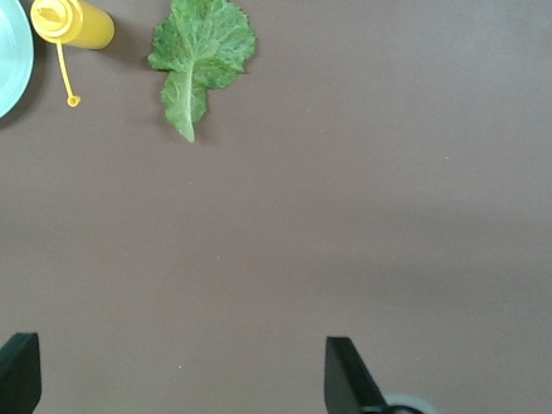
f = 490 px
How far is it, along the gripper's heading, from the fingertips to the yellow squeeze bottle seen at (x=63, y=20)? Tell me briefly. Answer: About 29.1 cm along the axis.
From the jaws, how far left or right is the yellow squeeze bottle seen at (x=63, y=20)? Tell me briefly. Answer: My estimate is 12.6 cm to the left.
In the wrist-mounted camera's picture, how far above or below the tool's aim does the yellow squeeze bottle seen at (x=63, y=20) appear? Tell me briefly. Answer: It's 16.1 cm up.
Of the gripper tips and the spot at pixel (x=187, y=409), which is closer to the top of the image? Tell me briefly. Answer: The gripper tips are closer to the top edge than the spot at pixel (x=187, y=409).
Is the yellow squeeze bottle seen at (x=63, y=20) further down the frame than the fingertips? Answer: No.
